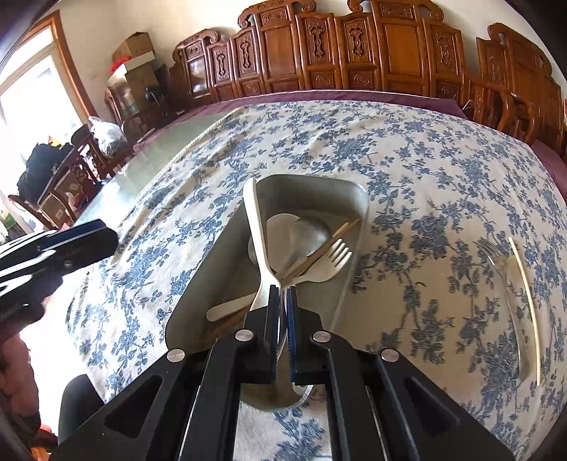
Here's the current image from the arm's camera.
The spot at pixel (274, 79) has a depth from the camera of 1081 millimetres.
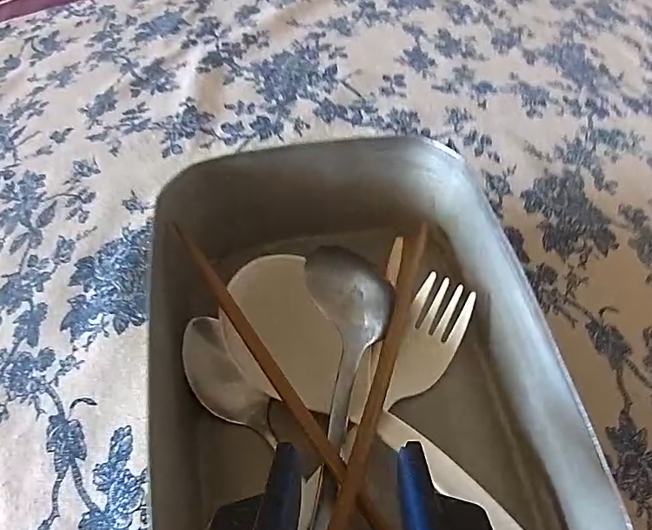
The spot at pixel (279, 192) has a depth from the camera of 226 millimetres.
